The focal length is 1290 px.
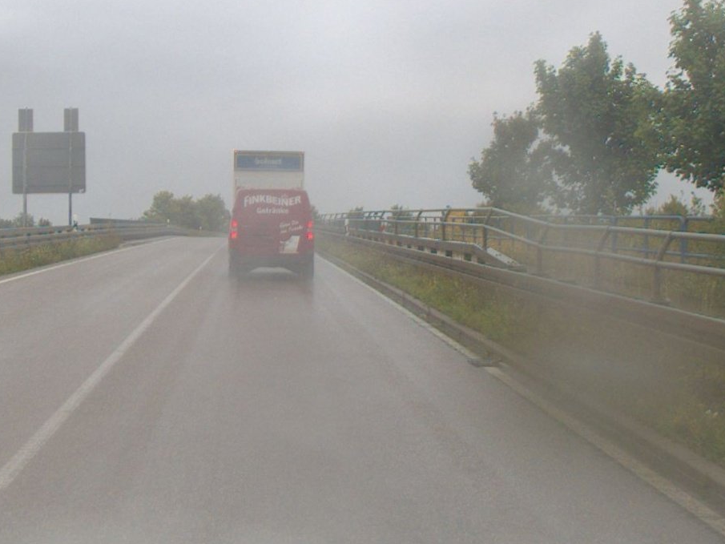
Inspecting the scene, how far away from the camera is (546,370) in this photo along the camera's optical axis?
11.8 metres

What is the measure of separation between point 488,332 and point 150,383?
5.11m

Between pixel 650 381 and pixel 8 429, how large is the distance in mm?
4961

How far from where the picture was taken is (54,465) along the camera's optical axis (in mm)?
7538

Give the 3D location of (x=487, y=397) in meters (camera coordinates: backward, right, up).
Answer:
(-10.67, 1.01, -0.97)

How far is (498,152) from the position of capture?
197ft

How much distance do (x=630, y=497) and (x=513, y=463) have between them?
93cm

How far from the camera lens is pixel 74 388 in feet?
34.4

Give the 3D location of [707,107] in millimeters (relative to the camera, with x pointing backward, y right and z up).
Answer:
(-27084, 7104, 3240)

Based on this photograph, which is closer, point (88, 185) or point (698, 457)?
point (698, 457)

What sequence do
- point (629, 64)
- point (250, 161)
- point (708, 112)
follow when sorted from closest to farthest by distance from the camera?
point (708, 112), point (629, 64), point (250, 161)

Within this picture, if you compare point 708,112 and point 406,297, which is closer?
point 406,297

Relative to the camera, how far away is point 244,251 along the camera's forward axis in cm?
2686

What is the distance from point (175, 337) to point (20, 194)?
128 feet

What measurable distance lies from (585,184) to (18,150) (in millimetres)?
24225

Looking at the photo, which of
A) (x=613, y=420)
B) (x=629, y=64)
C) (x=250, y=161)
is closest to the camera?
(x=613, y=420)

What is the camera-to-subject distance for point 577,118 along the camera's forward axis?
3856 centimetres

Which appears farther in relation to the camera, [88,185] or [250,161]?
[88,185]

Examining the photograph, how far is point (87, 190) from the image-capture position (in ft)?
172

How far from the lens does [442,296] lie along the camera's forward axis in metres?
19.4

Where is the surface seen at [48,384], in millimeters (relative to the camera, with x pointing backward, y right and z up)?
(-10942, -2678, -912)

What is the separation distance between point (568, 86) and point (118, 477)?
33061 millimetres

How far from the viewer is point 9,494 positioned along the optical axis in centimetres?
675
